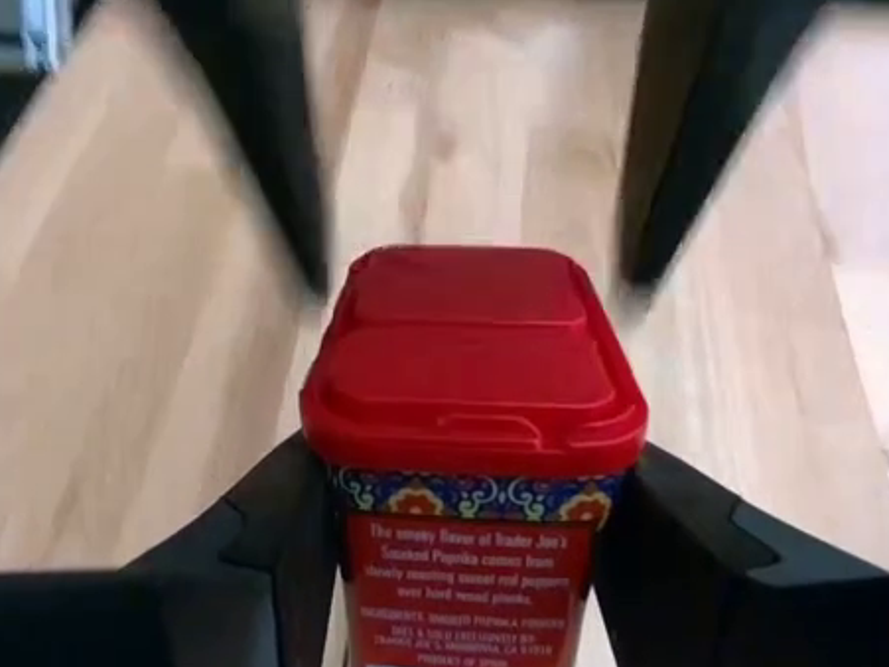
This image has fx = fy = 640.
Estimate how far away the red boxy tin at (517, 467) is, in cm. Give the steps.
Real size ≈ 3.9 cm
Opposite edges: (330, 467), (627, 467)
Size in pixels = 627 - 330 = 297 px
Depth = focal length × real size / size in pixels = 640 × 3.9 / 297 = 8.4 cm
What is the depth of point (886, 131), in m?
0.34
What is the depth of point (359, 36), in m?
0.39
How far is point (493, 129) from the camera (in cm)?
34.4
